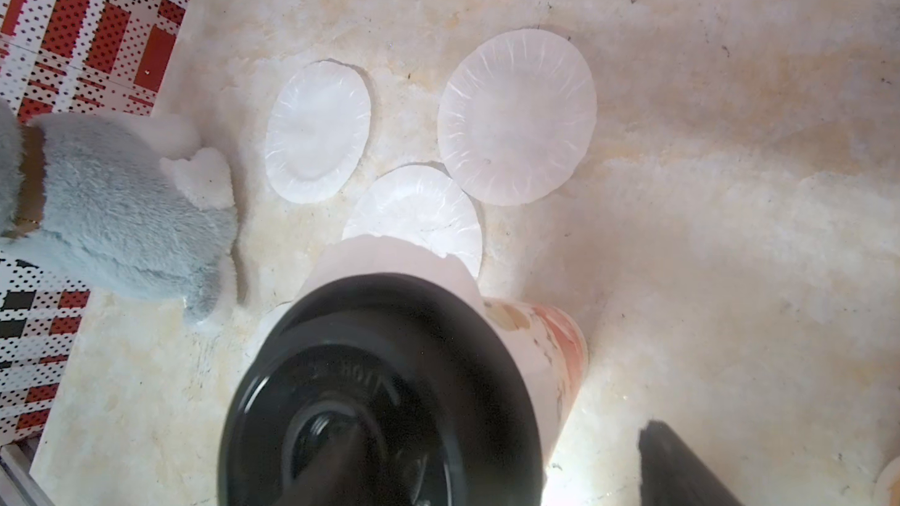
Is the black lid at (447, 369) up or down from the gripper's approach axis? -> For pointing at the black lid at (447, 369), the required vertical shift in the gripper's frame is up.
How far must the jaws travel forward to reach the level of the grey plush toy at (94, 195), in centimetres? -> 20.8 centimetres.
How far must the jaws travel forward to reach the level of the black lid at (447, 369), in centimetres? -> 0.5 centimetres.
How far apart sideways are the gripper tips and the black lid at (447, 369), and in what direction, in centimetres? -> 1.2 centimetres left to line up with the black lid at (447, 369).
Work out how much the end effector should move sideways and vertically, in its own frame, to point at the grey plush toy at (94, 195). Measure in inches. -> In the tool frame, pointing the fingers straight at the grey plush toy at (94, 195) calls for a shift of 11.5 inches left and 1.0 inches down.
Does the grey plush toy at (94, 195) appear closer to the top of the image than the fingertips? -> Yes.
